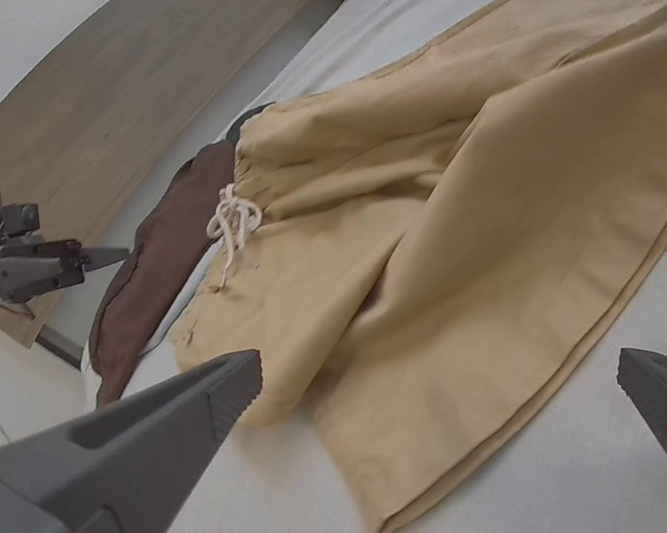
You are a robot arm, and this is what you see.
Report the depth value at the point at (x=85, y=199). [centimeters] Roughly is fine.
88 centimeters
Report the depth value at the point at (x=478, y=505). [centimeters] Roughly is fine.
12 centimeters
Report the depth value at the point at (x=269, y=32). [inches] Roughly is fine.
42 inches
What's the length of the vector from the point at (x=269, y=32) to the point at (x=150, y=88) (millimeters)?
405 millimeters
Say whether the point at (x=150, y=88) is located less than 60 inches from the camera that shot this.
yes
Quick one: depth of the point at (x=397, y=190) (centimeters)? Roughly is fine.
23 centimeters
